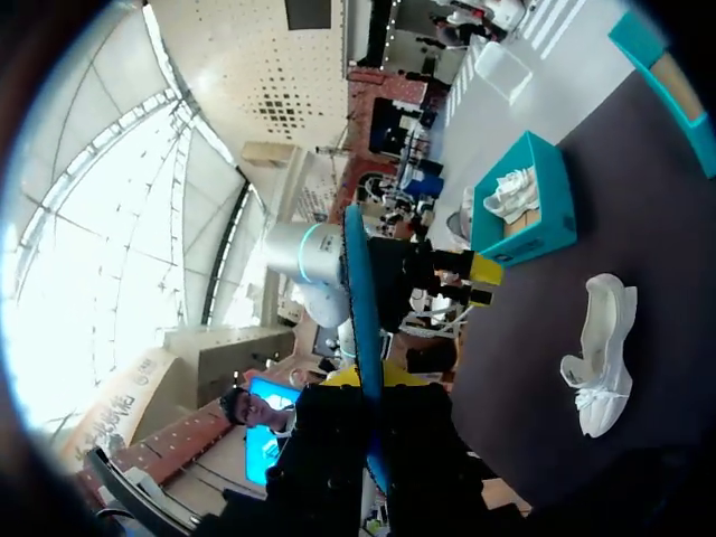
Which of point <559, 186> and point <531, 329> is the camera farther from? Between point <559, 186> and point <531, 329>, the one lying at greater depth is point <531, 329>.
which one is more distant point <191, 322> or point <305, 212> From the camera's viewpoint, the farther of point <191, 322> and point <305, 212> is point <305, 212>.
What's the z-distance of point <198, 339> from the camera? Point <198, 339> is at a depth of 4.64 meters.
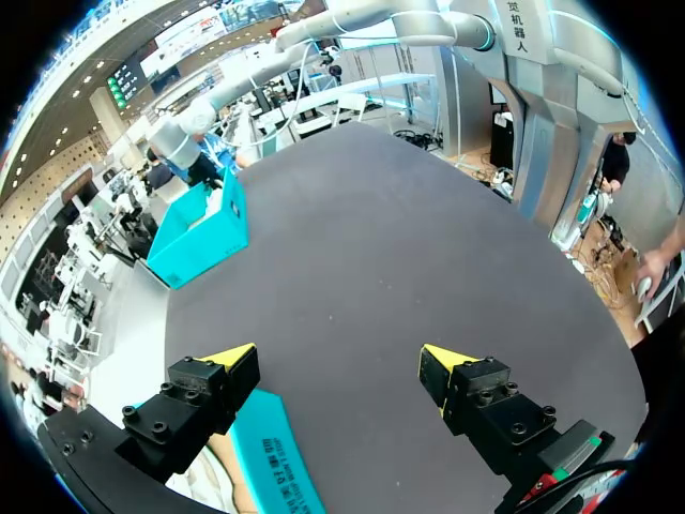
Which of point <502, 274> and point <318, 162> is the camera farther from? Between point <502, 274> and point <318, 162>, the one lying at greater depth is point <318, 162>.
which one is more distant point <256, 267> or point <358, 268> From the camera's viewpoint, the farther of point <256, 267> and point <358, 268> is point <256, 267>.
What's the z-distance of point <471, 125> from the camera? Point <471, 125> is at a depth of 1.62 meters.
